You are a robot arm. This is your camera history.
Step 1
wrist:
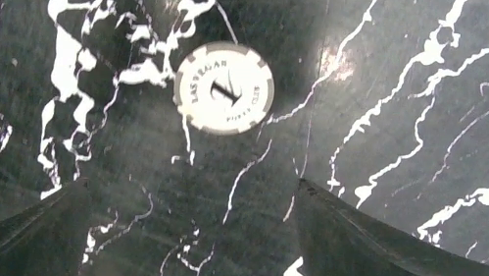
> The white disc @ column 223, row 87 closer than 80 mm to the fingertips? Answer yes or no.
yes
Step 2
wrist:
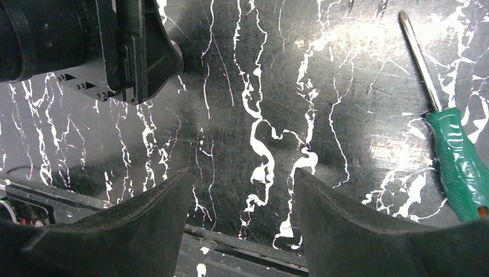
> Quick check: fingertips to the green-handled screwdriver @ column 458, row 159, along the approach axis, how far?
14 mm
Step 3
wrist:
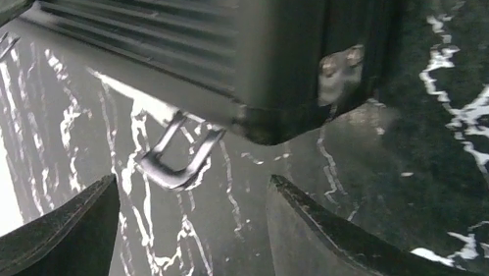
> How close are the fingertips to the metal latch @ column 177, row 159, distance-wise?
112 mm
